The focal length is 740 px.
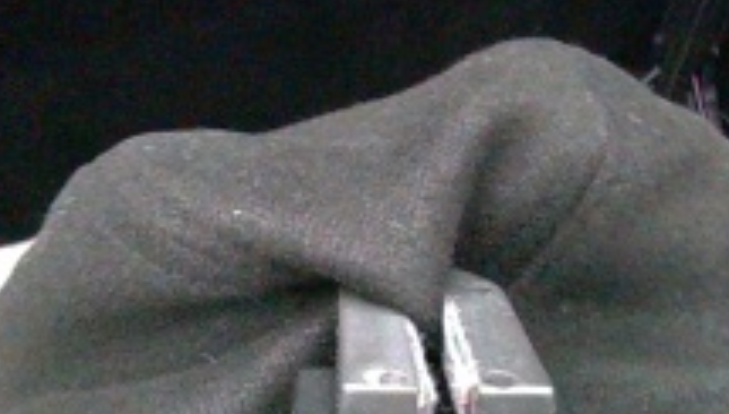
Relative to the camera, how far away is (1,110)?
1.007 meters

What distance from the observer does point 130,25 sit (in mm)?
1005

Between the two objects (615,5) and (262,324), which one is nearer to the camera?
(262,324)

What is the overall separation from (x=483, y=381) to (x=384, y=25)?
3.687 ft

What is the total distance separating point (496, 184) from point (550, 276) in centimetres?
1.8

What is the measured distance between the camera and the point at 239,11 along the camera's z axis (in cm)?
105.5

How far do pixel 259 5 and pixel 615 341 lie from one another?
39.62 inches

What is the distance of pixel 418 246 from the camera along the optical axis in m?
0.093

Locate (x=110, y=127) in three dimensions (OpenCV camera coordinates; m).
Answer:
(-0.376, -0.116, 1.091)

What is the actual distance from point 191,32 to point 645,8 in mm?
799

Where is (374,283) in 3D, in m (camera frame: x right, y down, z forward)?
(0.001, 0.010, 0.092)

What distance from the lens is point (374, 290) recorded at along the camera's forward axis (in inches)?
3.63

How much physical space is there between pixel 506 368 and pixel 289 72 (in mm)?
1104

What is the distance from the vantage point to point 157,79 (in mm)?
1070

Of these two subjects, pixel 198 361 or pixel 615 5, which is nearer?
pixel 198 361

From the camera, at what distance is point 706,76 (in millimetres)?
1361

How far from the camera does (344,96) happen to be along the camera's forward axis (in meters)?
1.221

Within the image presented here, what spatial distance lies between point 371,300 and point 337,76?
43.97 inches

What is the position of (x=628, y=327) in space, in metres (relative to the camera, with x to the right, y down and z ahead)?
(0.043, 0.020, 0.119)

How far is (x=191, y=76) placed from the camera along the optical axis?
1089mm
